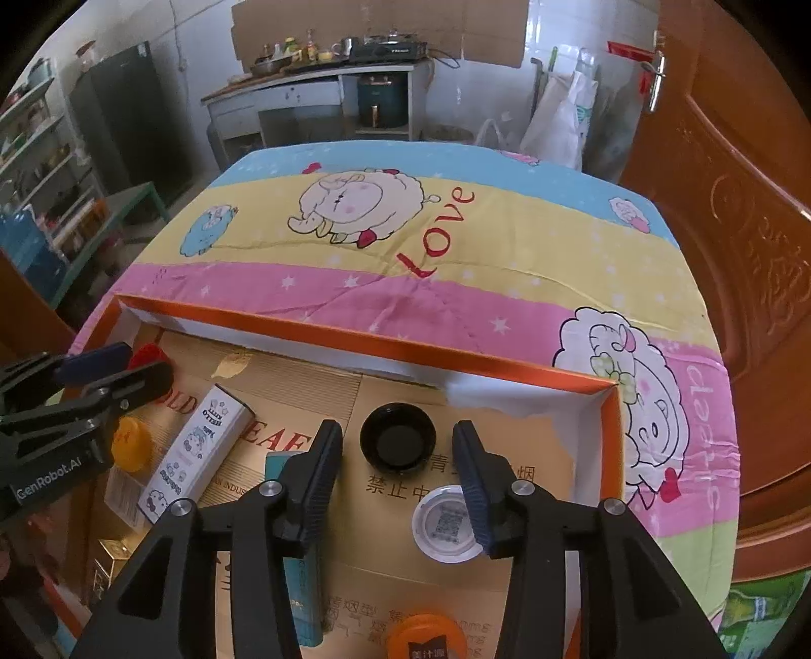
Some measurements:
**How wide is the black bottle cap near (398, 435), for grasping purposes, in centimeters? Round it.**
The black bottle cap near (398, 435): about 3 cm.

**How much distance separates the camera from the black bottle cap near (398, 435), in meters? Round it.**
Depth: 0.12 m.

